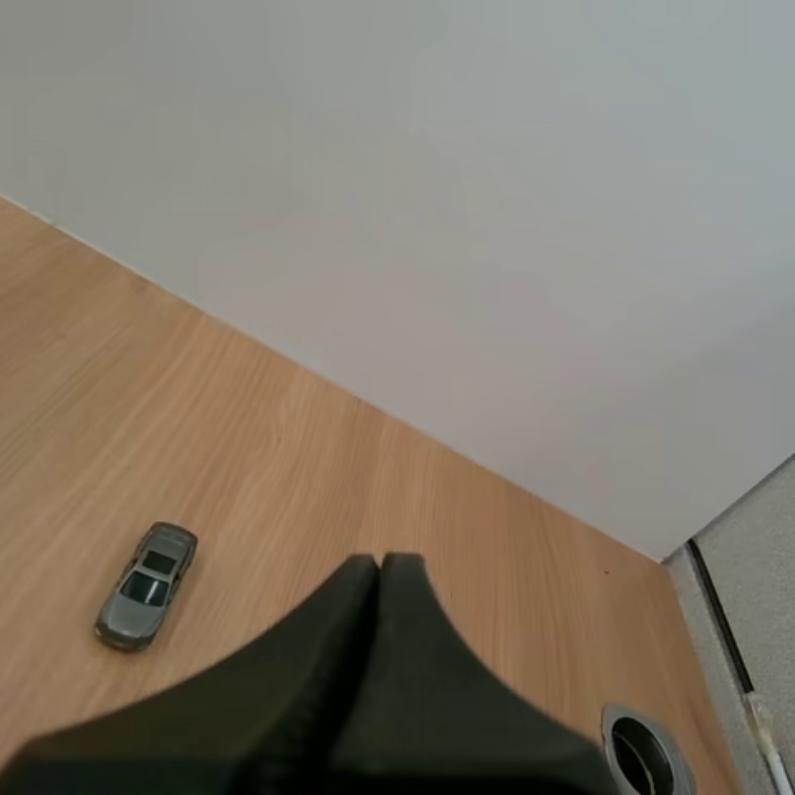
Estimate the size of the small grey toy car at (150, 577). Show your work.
Physical span ≈ 6.3 cm
Endpoints: (116, 647), (177, 525)
Span in the image = sqrt((177 - 116)^2 + (647 - 525)^2) = 136 px
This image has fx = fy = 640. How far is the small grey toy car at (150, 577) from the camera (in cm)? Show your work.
Distance = focal length * physical span / span in the image = 640 * 6.3 / 136 = 29.6 cm
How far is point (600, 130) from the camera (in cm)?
41.5
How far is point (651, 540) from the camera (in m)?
0.636
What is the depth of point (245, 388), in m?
0.466
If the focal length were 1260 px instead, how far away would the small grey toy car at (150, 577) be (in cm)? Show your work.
Distance = focal length * physical span / span in the image = 1260 * 6.3 / 136 = 58.4 cm
